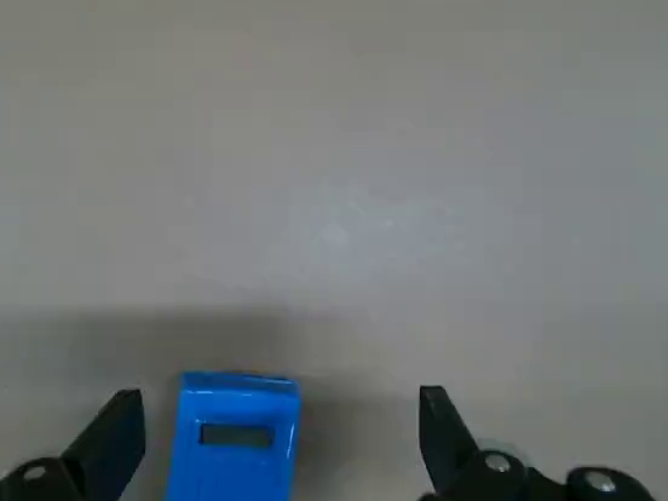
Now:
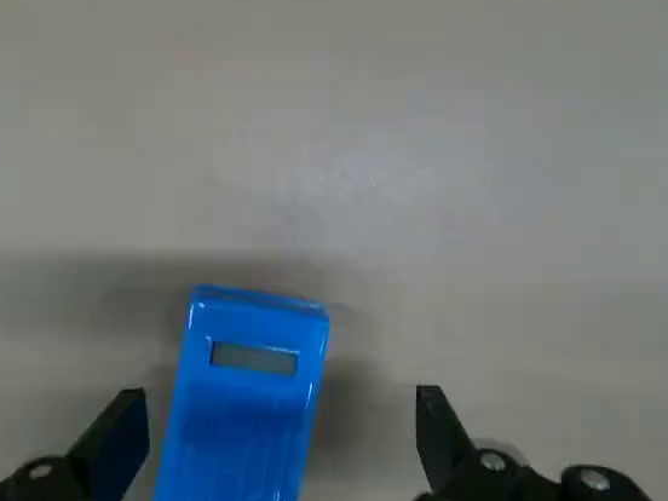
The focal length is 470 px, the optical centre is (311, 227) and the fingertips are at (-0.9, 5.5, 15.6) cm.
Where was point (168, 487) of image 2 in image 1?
out of view
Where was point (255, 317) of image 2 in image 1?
[236, 399]
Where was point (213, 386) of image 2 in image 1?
[202, 460]
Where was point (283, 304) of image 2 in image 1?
[260, 385]
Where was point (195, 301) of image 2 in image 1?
[184, 389]
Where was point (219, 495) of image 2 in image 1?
out of view
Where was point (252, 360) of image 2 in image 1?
[235, 435]
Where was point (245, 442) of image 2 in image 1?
out of view
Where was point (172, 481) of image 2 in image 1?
out of view
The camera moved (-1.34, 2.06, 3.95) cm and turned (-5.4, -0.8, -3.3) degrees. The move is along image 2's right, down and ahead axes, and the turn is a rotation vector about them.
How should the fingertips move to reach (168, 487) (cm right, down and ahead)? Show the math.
In image 1: out of view, so can't triangulate
Depth ~ 16.6 cm
Right of the camera = (x - centre x) * depth / focal length = (168 - 311) * 16.6 / 470 = -5.1 cm
Down from the camera = (y - centre y) * depth / focal length = (487 - 227) * 16.6 / 470 = 9.2 cm
From the fingertips = (right, down, depth) - fingertips = (-5.1, 9.2, 16.6) - (-0.9, 5.5, 15.6) = (-4.2, 3.7, 1.0) cm
Between the fingers? no
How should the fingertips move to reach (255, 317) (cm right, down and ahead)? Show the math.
In image 1: (236, 399)
Lens distortion: small
With the camera's turn undone = (236, 399) rotated by (5.4, 0.8, 3.3) degrees = (237, 346)
Disparity in y = 346 - 317 = 29 px
Pixels from centre = 346 - 227 = 119 px
Depth = (focal length * move down - pixels from centre * move ahead) / disparity = (470 * 2.06 - 119 * 3.95) / 29 = (968.2 - 470.05) / 29 = 498.15 / 29 = 17.2 cm
Right of the camera = (x - centre x) * depth / focal length = (255 - 311) * 17.2 / 470 = -2.0 cm
Down from the camera = (y - centre y) * depth / focal length = (317 - 227) * 17.2 / 470 = 3.3 cm
From the fingertips = (right, down, depth) - fingertips = (-2.0, 3.3, 17.2) - (-0.9, 5.5, 15.6) = (-1.1, -2.2, 1.6) cm
Between the fingers? no
